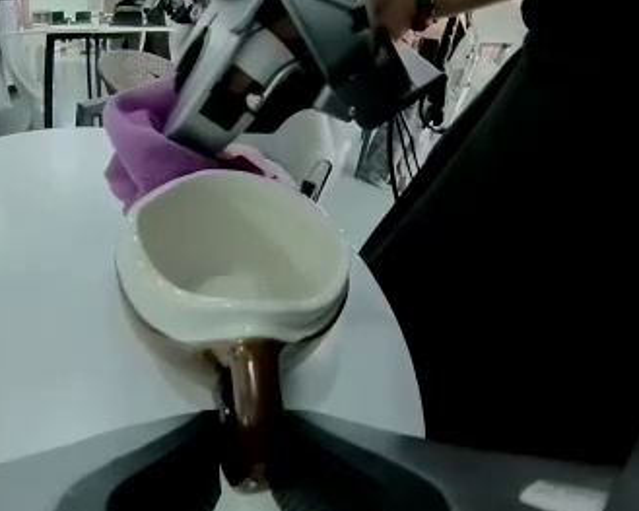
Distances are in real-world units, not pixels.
The estimated distance from pixel (55, 144) to pixel (51, 171) is 5.8 centimeters.
The distance between the lens and pixel (92, 249) is 16.5 centimeters.
Given pixel (32, 241) and pixel (68, 426), the farther one from the lens is pixel (32, 241).
